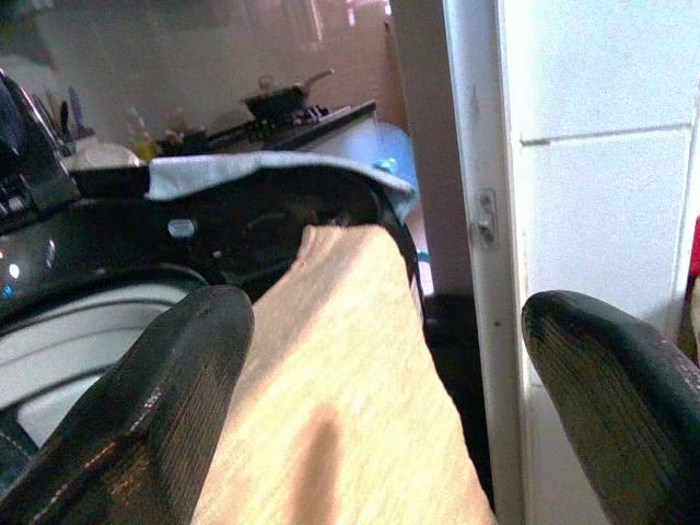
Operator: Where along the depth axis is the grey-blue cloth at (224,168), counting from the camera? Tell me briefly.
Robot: 40.5 cm.
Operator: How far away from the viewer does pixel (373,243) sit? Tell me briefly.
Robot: About 30.9 cm.
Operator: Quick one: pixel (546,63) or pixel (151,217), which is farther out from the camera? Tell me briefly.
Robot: Pixel (151,217) is deeper.
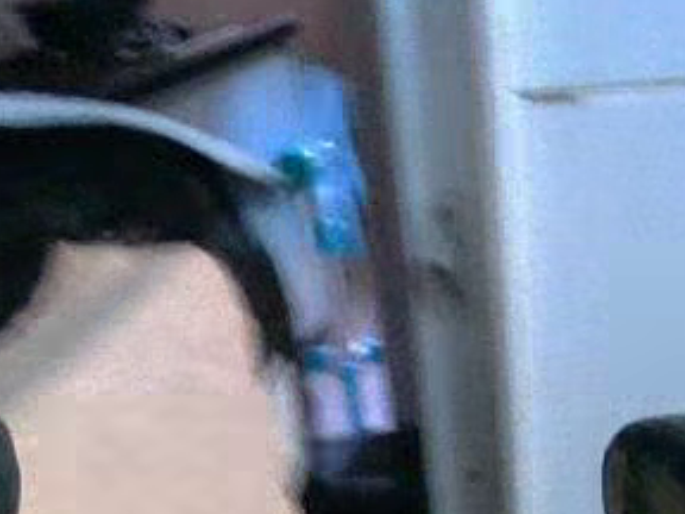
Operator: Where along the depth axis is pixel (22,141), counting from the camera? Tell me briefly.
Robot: 40.0 cm.
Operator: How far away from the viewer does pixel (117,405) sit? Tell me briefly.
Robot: About 27.7 cm.
